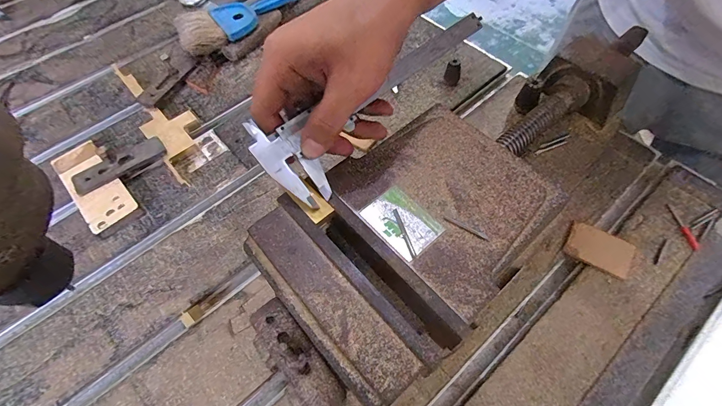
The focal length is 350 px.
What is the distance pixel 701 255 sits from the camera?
1.069 feet

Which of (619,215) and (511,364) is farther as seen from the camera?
(619,215)

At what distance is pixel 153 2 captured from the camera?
0.596 m

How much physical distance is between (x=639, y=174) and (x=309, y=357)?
0.382m

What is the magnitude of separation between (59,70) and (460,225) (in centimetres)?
61.0

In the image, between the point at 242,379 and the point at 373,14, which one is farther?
the point at 242,379

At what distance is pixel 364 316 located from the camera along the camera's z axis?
21.3 cm

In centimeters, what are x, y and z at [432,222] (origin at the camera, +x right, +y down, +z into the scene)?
(4.9, 1.3, 24.2)

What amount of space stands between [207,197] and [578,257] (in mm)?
384

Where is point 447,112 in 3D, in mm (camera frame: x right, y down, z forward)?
(72, -75, 294)

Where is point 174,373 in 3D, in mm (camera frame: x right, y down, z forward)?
(-157, 144, 299)

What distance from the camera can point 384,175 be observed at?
26.4 centimetres

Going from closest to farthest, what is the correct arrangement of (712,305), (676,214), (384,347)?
(384,347) → (712,305) → (676,214)

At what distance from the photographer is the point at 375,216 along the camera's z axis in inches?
9.69

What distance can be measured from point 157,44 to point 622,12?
0.632 m

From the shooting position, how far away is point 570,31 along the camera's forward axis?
490 millimetres

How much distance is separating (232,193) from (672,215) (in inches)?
17.73

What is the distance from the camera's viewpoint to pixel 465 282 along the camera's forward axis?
21.9 centimetres

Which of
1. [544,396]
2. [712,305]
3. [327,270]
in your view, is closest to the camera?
[327,270]

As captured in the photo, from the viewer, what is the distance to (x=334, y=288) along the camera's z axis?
0.222 metres

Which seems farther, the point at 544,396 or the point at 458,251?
the point at 544,396

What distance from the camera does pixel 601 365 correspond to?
0.286 meters

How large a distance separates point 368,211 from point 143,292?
243 mm
